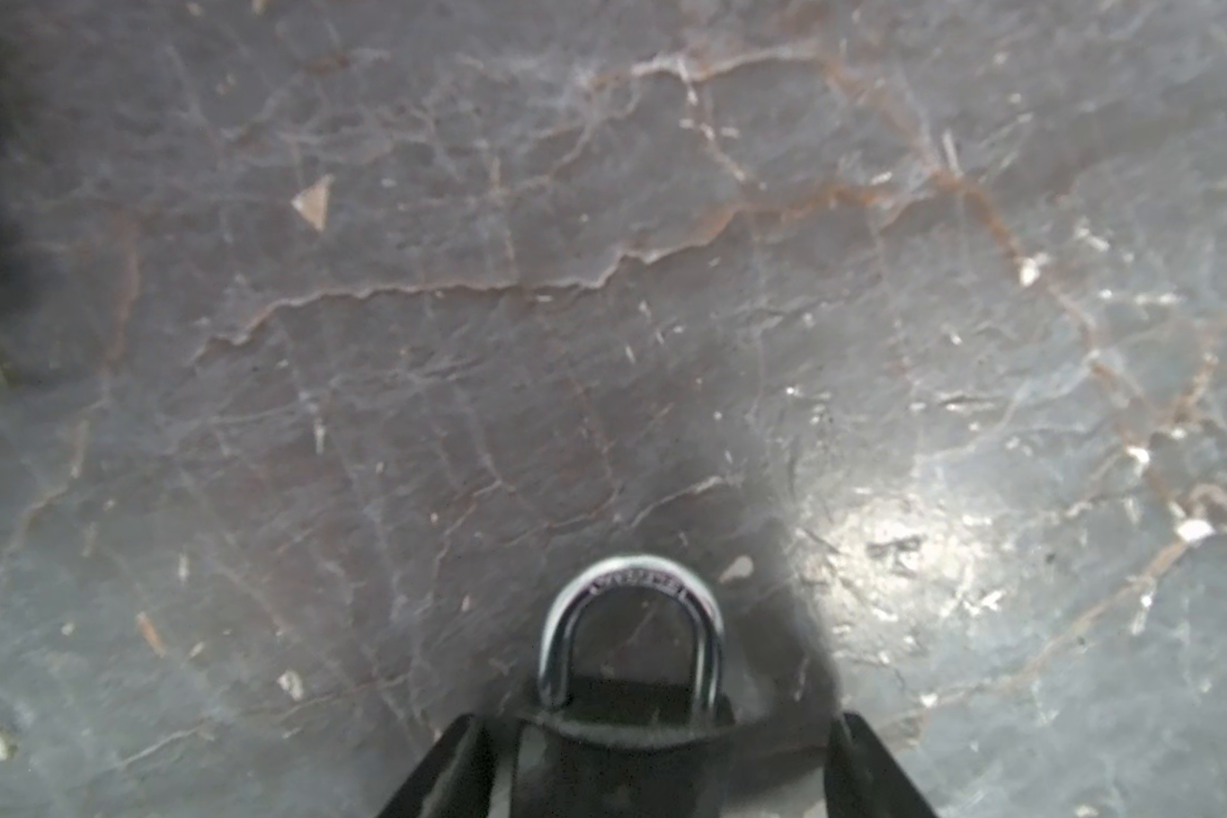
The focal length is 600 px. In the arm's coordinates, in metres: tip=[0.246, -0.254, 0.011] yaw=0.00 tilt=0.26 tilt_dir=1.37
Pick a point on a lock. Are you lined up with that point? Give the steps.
Lock: at (621, 747)
Where the gripper would land: (648, 756)
Gap right in the picture ≈ -0.004 m
Gap up in the picture ≈ 0.009 m
Picture right, in the arm's axes = (cos(yaw), sin(yaw)) = (cos(0.00), sin(0.00)) = (1.000, 0.000)
Picture up, in the arm's axes = (-sin(yaw), cos(yaw)) = (0.000, 1.000)
Move = gap right × picture right + gap up × picture up = -0.004 × (1.000, 0.000) + 0.009 × (0.000, 1.000) = (-0.004, 0.009) m
Goal = tip + move = (0.246, -0.254) + (-0.004, 0.009) = (0.242, -0.245) m
Distance to move = √((-0.004)² + 0.009²) = 0.010 m
Lined up (within 0.02 m)? 0.010 < 0.02, so yes
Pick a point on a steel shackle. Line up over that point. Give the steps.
Steel shackle: at (627, 571)
Where the gripper would land: (648, 756)
Gap right in the picture ≈ -0.003 m
Gap up in the picture ≈ 0.028 m
Picture right, in the arm's axes = (cos(yaw), sin(yaw)) = (cos(0.00), sin(0.00)) = (1.000, 0.000)
Picture up, in the arm's axes = (-sin(yaw), cos(yaw)) = (0.000, 1.000)
Move = gap right × picture right + gap up × picture up = -0.003 × (1.000, 0.000) + 0.028 × (0.000, 1.000) = (-0.003, 0.028) m
Goal = tip + move = (0.246, -0.254) + (-0.003, 0.028) = (0.243, -0.226) m
Distance to move = √((-0.003)² + 0.028²) = 0.028 m
Already lined up (within 0.02 m)? 0.028 ≥ 0.02, so no
